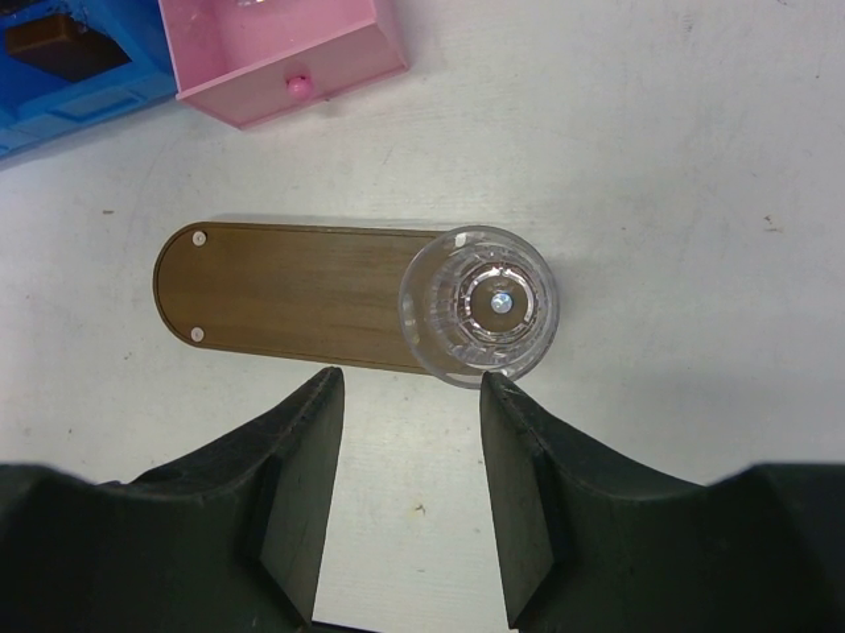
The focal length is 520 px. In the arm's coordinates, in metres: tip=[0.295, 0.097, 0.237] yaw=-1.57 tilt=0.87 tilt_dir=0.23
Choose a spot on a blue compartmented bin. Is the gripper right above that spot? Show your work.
Blue compartmented bin: pixel (42, 106)
Where the gripper would land: (495, 334)
Gap right in the image ~ -0.353 m
Gap up in the image ~ 0.175 m
Image right, in the arm's axes = (cos(yaw), sin(yaw)) = (cos(-1.57), sin(-1.57)) = (0.001, -1.000)
Image up, in the arm's axes = (-sin(yaw), cos(yaw)) = (1.000, 0.001)
Move = gap right * image right + gap up * image up = -0.353 * (0.001, -1.000) + 0.175 * (1.000, 0.001) = (0.175, 0.353) m
New position = tip + move = (0.295, 0.097) + (0.175, 0.353) = (0.470, 0.450) m
Length of the move = sqrt(0.175**2 + 0.353**2) = 0.394 m
Lined up (within 0.02 m)? 0.394 >= 0.02, so no
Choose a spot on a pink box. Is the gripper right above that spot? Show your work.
Pink box: pixel (239, 85)
Where the gripper would land: (495, 334)
Gap right in the image ~ -0.171 m
Gap up in the image ~ 0.170 m
Image right, in the arm's axes = (cos(yaw), sin(yaw)) = (cos(-1.57), sin(-1.57)) = (0.001, -1.000)
Image up, in the arm's axes = (-sin(yaw), cos(yaw)) = (1.000, 0.001)
Move = gap right * image right + gap up * image up = -0.171 * (0.001, -1.000) + 0.170 * (1.000, 0.001) = (0.170, 0.171) m
New position = tip + move = (0.295, 0.097) + (0.170, 0.171) = (0.465, 0.268) m
Length of the move = sqrt(0.170**2 + 0.171**2) = 0.241 m
Lined up (within 0.02 m)? 0.241 >= 0.02, so no
